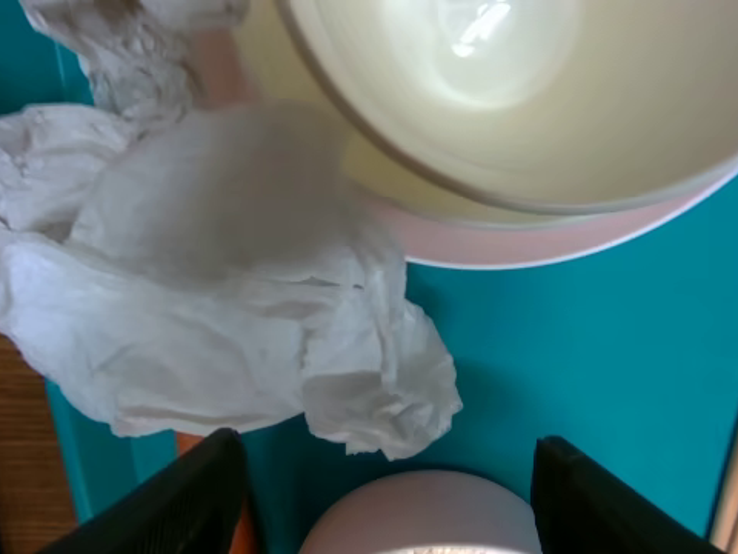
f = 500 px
Which one is closer up, point [54, 65] or point [97, 246]? Format: JSON

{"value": "point [97, 246]"}

